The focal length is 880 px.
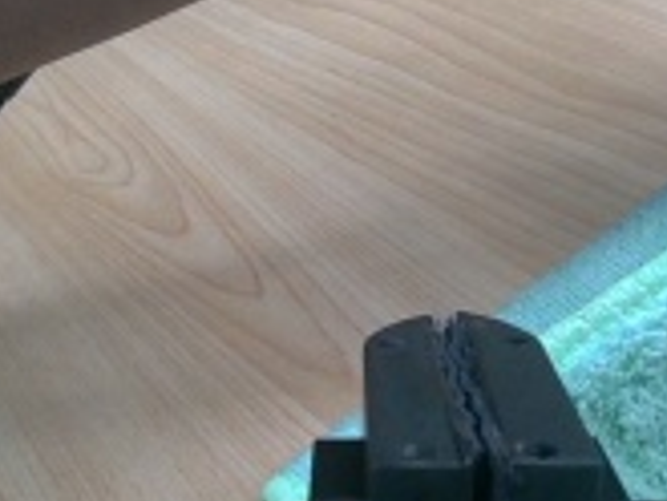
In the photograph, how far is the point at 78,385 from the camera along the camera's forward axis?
0.718 ft

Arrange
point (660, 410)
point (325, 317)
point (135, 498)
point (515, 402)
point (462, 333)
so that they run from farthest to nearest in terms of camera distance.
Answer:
point (325, 317) → point (135, 498) → point (660, 410) → point (462, 333) → point (515, 402)

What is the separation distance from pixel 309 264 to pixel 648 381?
0.354 feet

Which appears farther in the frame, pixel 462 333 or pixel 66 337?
pixel 66 337

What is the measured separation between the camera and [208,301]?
0.235m

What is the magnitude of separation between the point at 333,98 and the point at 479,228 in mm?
89

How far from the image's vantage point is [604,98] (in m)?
0.275

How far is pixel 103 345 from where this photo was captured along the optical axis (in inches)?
9.01

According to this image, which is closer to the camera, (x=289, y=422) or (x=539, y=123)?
(x=289, y=422)

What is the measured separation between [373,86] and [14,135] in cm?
13.1

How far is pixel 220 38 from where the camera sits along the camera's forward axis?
1.168 ft

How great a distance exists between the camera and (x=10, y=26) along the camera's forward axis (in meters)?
0.145

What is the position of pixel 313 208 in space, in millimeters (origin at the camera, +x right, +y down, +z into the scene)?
(-5, -12, 259)

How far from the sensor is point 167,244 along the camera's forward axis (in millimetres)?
258

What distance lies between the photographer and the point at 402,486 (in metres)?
0.076

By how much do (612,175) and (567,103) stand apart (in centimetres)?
4.1

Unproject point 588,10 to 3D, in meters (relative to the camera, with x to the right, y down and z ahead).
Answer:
(0.092, -0.086, 0.323)

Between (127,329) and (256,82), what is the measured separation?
0.125 m

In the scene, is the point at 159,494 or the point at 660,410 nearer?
the point at 660,410

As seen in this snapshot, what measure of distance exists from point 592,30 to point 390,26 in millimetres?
75

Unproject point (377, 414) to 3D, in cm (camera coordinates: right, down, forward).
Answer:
(0.5, 1.6, 8.6)

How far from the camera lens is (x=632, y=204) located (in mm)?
234

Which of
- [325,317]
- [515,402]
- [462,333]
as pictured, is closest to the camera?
[515,402]
